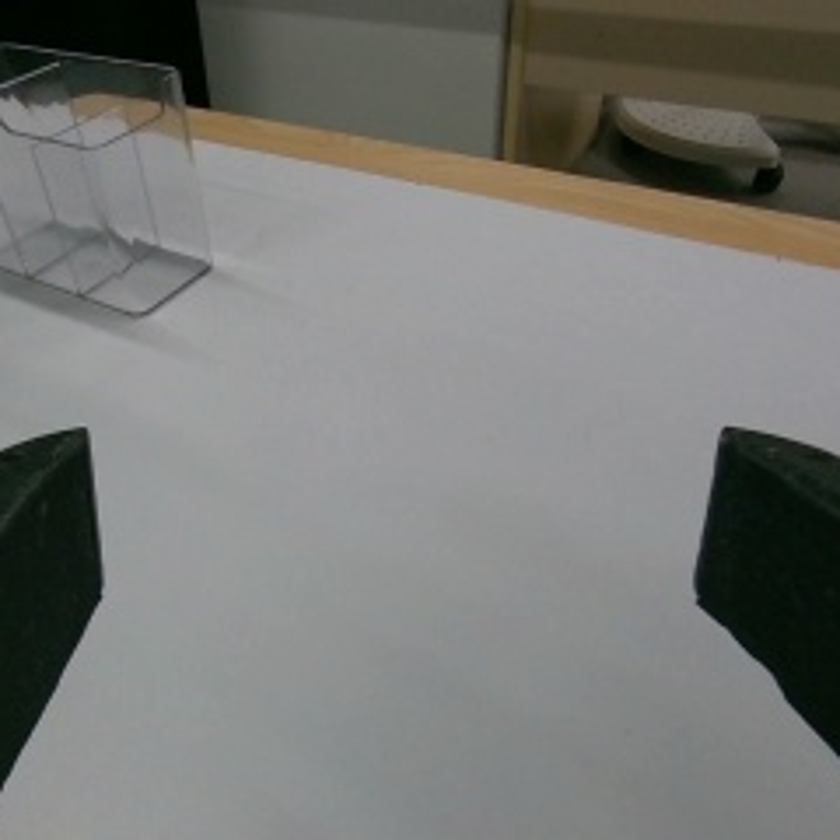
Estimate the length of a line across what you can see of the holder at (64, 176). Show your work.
Real span ≈ 12.8 cm
Edges: (39, 48), (84, 296)
Span in the image = √((84 - 39)² + (296 - 48)²) = 252 px
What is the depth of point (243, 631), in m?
0.23
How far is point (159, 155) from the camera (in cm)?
34.2
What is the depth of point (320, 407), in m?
0.31
